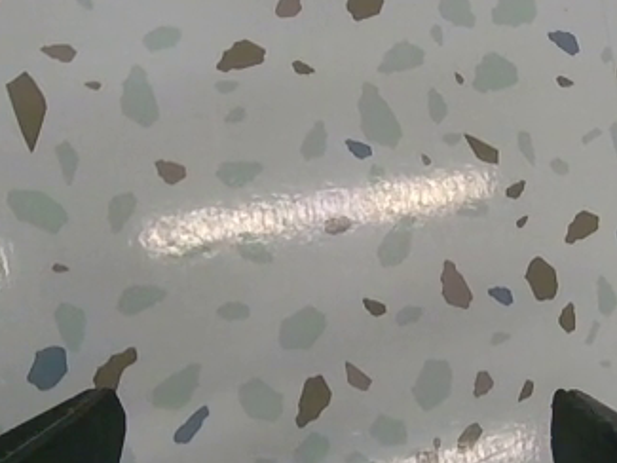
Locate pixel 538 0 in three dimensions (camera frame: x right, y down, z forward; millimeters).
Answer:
(101, -100, 322)

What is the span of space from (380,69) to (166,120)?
0.087m

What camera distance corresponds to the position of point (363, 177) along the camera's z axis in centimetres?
29.6

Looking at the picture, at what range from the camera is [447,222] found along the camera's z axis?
11.88 inches

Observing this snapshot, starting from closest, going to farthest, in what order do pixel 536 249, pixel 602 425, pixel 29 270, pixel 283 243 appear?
pixel 602 425 → pixel 29 270 → pixel 283 243 → pixel 536 249

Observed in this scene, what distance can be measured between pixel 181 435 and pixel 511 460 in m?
0.135

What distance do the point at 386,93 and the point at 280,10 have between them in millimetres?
52

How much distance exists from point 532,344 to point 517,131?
91 millimetres

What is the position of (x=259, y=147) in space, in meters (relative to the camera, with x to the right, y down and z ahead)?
(-0.018, -0.032, 0.288)

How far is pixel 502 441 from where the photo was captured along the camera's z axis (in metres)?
0.297

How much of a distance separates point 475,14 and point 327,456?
19.2cm

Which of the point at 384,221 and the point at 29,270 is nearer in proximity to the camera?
the point at 29,270

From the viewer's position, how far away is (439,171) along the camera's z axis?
0.303 meters

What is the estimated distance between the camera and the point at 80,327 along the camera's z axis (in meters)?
0.267

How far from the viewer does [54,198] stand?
0.886ft

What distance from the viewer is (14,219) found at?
26.6 centimetres

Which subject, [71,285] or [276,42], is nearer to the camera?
[71,285]

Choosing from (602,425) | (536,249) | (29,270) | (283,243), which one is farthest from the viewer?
(536,249)

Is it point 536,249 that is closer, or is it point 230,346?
point 230,346

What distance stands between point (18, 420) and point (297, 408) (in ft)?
0.321

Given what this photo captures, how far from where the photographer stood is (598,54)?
326mm

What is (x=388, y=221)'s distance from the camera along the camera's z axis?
29.6 centimetres

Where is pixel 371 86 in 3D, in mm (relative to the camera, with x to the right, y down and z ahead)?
(26, -58, 300)
